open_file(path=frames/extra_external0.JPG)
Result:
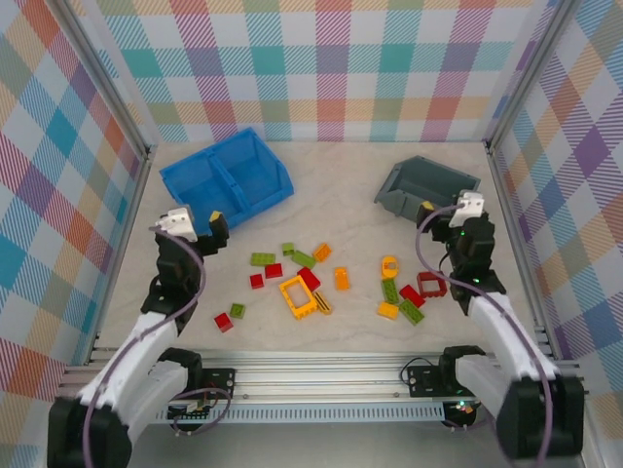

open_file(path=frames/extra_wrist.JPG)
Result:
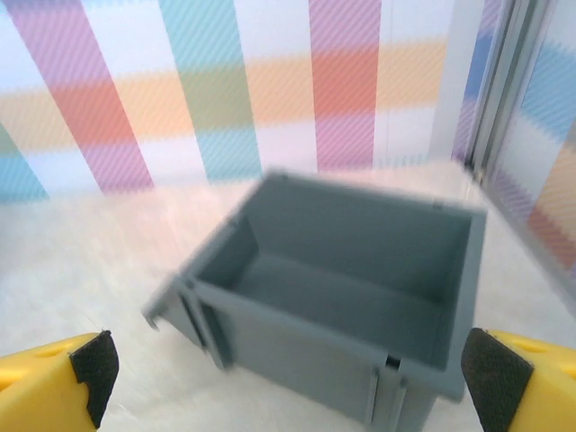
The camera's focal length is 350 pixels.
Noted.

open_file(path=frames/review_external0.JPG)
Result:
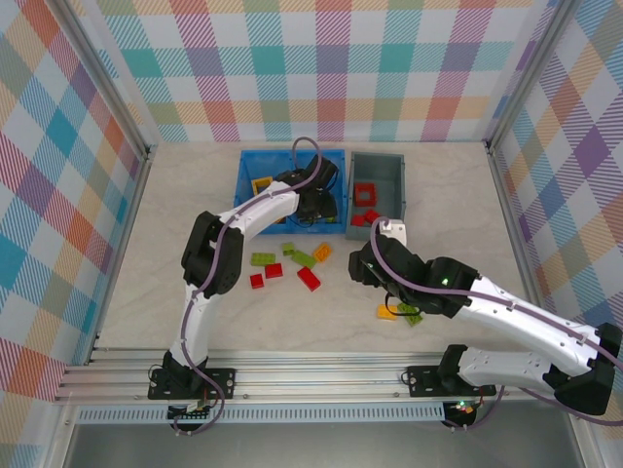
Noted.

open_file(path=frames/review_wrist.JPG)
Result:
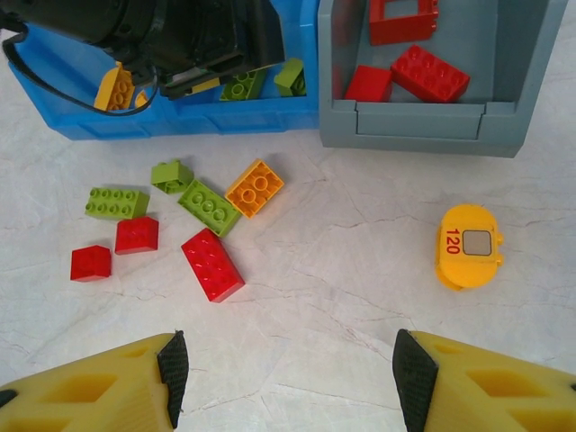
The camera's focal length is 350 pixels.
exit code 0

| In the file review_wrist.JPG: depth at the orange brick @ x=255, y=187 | 32.6 cm |
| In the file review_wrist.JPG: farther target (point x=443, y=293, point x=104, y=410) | Point x=443, y=293 |
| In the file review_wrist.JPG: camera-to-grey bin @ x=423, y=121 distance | 26.9 cm |
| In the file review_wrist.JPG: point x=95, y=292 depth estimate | 37.0 cm |
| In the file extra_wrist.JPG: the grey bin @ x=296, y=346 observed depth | 22.6 cm |
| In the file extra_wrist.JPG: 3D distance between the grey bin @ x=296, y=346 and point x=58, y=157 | 49.0 cm |
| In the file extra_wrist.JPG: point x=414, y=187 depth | 49.0 cm |
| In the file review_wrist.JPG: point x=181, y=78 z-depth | 24.9 cm |
